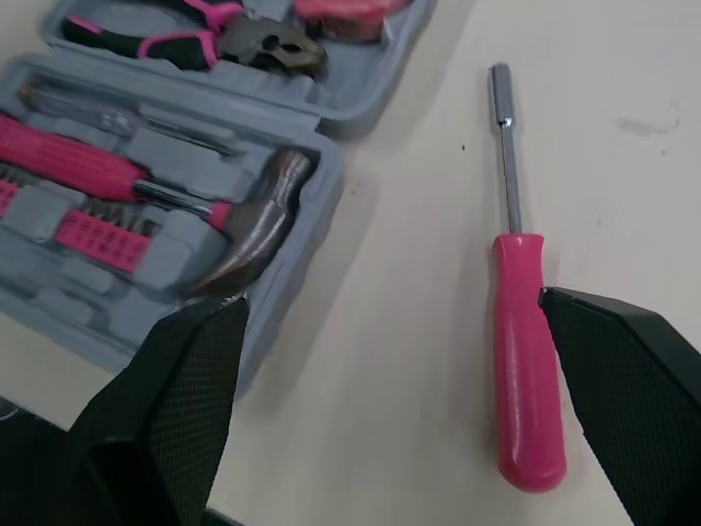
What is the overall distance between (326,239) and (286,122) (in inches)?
2.23

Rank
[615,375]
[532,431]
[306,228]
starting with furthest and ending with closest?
[306,228]
[532,431]
[615,375]

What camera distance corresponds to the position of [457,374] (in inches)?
6.61

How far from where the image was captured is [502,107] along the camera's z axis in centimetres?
19.9

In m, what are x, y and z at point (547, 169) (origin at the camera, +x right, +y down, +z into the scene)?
(0.086, -0.043, 0.190)

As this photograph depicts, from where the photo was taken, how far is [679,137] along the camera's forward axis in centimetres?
18.6

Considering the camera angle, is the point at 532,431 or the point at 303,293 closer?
the point at 532,431

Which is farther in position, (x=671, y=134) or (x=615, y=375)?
(x=671, y=134)

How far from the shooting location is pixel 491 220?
0.609 ft

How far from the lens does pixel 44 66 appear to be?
23.0 centimetres

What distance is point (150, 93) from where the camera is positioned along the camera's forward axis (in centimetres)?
21.1

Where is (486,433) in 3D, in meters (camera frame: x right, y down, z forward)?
(0.050, 0.063, 0.159)

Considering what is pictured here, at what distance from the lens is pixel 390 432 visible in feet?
0.539

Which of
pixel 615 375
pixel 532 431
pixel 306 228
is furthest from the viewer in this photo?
pixel 306 228

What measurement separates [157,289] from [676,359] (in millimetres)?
176

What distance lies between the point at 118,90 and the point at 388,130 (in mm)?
139

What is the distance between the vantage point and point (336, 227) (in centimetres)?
19.5

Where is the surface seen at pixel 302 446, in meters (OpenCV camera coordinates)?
(-0.020, 0.071, 0.167)

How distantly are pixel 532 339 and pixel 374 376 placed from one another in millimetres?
62

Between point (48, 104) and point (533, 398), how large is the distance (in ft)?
0.906

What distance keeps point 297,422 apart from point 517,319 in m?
0.093

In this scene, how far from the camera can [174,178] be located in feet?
0.643
